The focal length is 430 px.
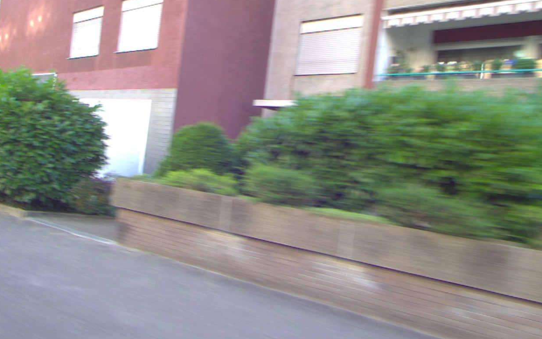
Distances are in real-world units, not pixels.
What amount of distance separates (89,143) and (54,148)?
78 centimetres

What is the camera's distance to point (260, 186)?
4.99 m

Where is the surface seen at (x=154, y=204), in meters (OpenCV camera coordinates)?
(-1.58, 0.46, 5.74)

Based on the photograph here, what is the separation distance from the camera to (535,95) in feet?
24.6

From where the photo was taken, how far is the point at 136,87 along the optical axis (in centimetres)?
1171

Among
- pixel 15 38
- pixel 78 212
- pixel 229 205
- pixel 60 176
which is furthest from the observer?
pixel 15 38

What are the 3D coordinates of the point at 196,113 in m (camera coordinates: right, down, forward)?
(-1.95, -1.41, 11.22)

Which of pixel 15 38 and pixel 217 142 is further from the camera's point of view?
pixel 15 38

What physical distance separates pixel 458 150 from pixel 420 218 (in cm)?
72

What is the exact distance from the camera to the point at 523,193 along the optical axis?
4.03 m

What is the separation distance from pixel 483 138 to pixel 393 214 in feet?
3.56

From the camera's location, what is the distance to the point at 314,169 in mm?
5214

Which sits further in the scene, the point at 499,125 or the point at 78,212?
the point at 78,212

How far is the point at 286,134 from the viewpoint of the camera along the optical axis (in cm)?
529

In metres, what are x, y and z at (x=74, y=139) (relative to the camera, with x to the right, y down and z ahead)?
(-3.68, -0.54, 7.86)

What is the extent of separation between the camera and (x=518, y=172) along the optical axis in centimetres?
405

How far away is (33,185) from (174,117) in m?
4.08

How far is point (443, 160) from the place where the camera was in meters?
4.39

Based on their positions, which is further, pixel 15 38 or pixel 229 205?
pixel 15 38

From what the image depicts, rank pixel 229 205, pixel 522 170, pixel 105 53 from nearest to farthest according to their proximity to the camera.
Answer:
1. pixel 522 170
2. pixel 229 205
3. pixel 105 53

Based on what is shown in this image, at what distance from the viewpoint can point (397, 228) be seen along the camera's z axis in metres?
4.26

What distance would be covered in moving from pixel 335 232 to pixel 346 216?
0.20 metres

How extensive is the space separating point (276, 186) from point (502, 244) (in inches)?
92.3
